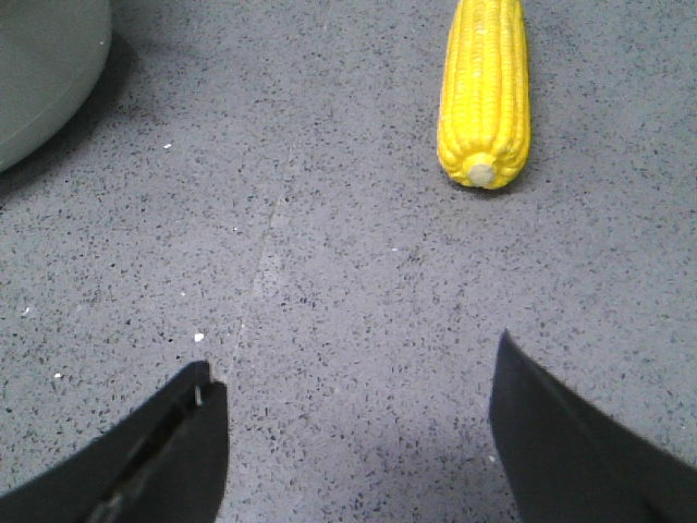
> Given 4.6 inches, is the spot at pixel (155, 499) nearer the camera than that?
yes
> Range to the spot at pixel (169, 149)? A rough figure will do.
13 inches
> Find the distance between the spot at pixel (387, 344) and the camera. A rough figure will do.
11 inches
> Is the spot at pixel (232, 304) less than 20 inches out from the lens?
yes
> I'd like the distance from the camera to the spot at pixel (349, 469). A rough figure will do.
9 inches
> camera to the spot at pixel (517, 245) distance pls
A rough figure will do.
12 inches
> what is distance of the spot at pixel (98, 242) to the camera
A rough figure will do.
12 inches
